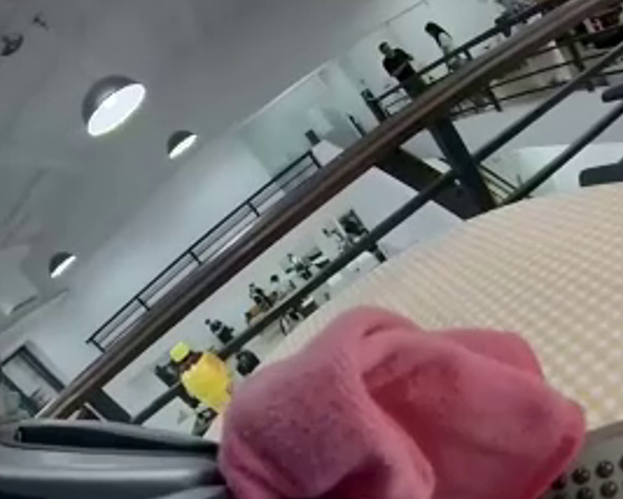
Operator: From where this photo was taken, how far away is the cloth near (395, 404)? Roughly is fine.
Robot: That's 3 inches.
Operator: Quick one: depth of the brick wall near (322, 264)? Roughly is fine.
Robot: This image doesn't seem to have a brick wall in it.
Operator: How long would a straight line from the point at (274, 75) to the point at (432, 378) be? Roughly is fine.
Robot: Around 250 inches, point to point.
